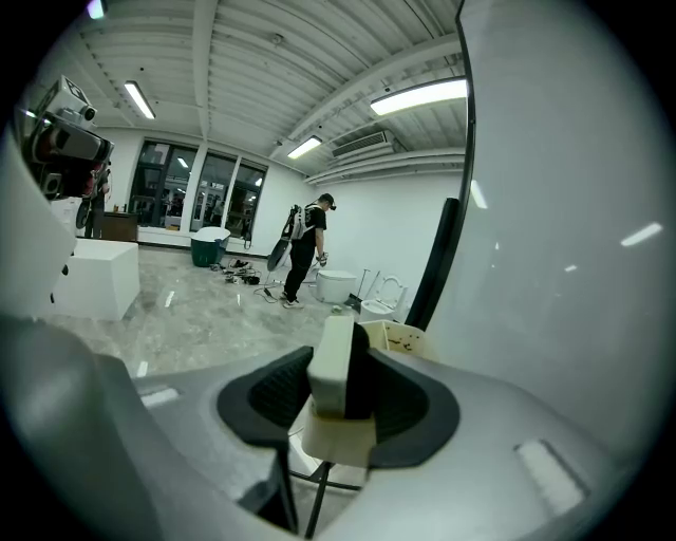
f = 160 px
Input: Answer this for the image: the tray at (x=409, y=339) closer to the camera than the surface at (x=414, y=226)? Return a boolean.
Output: true
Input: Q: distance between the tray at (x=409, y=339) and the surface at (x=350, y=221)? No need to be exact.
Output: Close to 3.4m.
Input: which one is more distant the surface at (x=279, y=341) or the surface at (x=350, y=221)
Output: The surface at (x=350, y=221), I'd say.
